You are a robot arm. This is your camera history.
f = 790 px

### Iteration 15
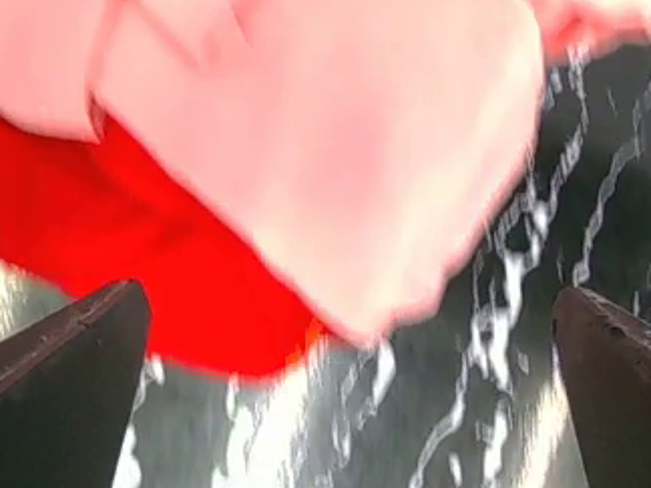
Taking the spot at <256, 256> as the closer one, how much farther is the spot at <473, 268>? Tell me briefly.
Around 4.7 inches, I think.


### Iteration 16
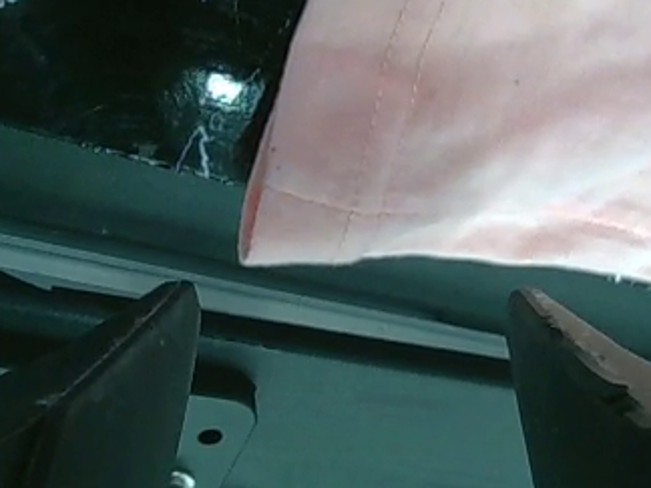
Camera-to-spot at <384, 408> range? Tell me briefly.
Its depth is about 8.5 inches.

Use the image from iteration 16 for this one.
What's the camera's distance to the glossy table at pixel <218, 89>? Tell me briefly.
About 5.8 inches from the camera.

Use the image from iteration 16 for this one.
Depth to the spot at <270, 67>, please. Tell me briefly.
The spot at <270, 67> sits about 5.8 inches away.

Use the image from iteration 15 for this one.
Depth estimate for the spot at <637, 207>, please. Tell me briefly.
It's roughly 15.7 inches from the lens.

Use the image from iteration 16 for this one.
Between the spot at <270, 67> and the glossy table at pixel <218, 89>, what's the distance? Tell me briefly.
It comes to 0.4 inches.

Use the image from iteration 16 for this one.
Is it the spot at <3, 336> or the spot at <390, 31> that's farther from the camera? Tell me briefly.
It's the spot at <3, 336>.

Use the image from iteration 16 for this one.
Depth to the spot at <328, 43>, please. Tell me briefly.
Roughly 5.7 inches from the viewpoint.

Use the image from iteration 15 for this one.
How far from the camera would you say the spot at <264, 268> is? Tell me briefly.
I'd estimate 10.5 inches.

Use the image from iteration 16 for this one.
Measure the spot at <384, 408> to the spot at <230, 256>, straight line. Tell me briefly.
Straight line: 2.6 inches.

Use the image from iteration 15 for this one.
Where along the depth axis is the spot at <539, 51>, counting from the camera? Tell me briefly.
9.8 inches from the camera.

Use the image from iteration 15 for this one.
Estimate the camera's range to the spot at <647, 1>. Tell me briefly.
Roughly 10.0 inches from the viewpoint.

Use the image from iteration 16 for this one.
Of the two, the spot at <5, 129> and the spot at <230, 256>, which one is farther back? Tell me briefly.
The spot at <230, 256> lies farther out.

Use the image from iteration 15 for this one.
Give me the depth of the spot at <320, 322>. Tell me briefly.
The spot at <320, 322> sits about 11.0 inches away.

